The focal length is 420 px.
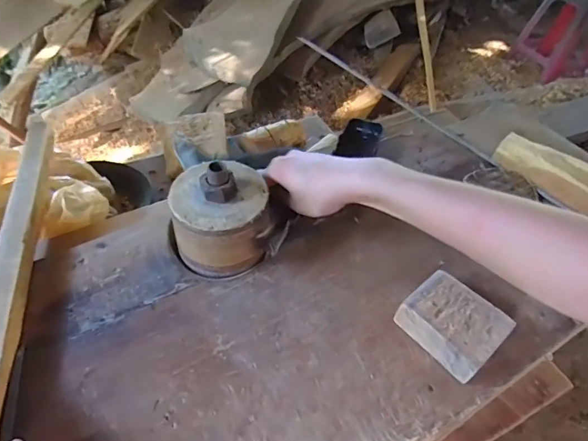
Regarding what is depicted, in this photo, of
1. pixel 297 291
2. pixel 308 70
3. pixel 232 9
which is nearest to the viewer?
pixel 297 291

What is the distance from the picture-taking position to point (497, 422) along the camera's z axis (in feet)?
1.528

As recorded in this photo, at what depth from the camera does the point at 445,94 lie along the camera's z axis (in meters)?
2.132

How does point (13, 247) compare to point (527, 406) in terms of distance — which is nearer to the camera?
point (13, 247)

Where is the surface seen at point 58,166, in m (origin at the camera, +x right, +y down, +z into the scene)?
(-0.324, -0.074, 0.568)

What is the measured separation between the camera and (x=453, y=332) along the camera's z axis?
384 mm

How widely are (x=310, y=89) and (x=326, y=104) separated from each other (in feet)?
0.376

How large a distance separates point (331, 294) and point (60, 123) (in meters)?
2.033

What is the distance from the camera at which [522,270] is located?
35.0cm

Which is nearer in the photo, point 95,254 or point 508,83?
point 95,254

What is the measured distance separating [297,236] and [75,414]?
0.896ft

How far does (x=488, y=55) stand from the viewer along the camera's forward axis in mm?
2515

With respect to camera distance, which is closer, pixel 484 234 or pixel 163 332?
pixel 484 234

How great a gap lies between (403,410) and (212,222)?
0.785ft

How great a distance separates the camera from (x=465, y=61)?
95.13 inches

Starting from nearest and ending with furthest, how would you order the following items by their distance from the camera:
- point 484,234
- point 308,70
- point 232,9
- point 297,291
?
point 484,234 → point 297,291 → point 232,9 → point 308,70

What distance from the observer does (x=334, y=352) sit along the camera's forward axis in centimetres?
39.9

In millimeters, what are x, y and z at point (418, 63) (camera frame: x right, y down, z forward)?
(671, -846, 2304)

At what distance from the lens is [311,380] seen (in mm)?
380

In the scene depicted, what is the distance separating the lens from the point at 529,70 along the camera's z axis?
2.368m

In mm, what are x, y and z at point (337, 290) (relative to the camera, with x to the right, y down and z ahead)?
(45, 74, 443)

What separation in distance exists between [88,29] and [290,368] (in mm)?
2277

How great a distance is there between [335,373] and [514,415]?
0.235 m
